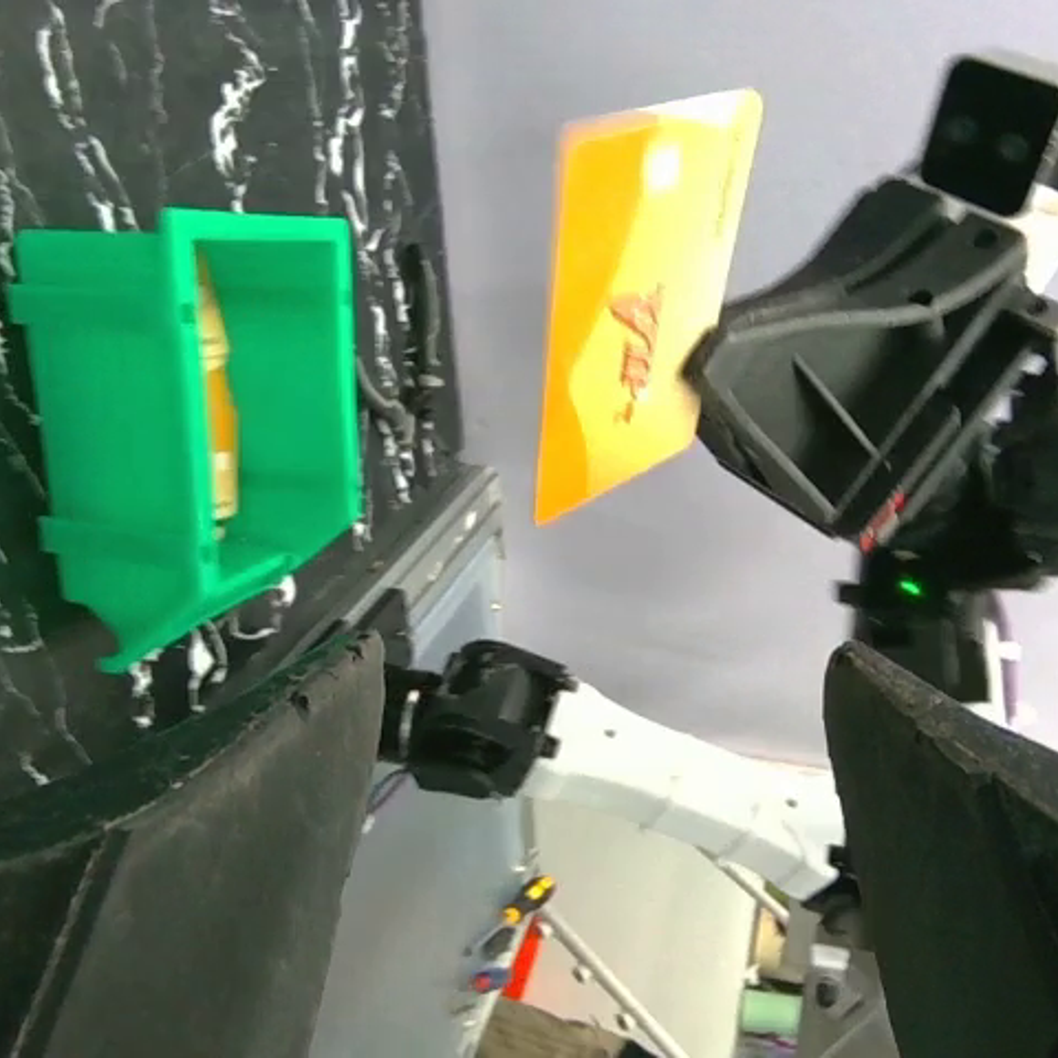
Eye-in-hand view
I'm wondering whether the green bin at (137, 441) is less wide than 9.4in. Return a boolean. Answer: True
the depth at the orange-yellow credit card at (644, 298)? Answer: Somewhere near 19.5cm.
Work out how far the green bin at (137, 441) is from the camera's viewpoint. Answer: About 35.4cm.
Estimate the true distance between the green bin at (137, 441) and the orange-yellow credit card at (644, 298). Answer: ~24.4cm
